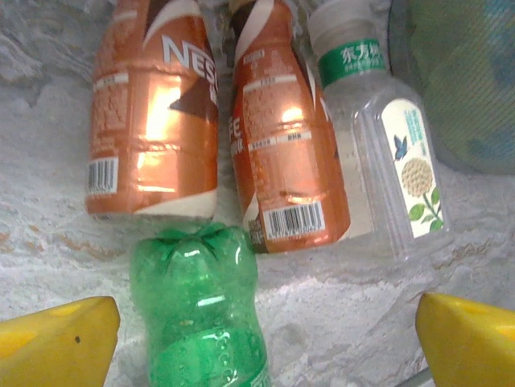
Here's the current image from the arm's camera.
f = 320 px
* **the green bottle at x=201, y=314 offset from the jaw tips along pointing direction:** 35 mm.
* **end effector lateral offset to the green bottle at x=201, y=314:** 29 mm to the left.
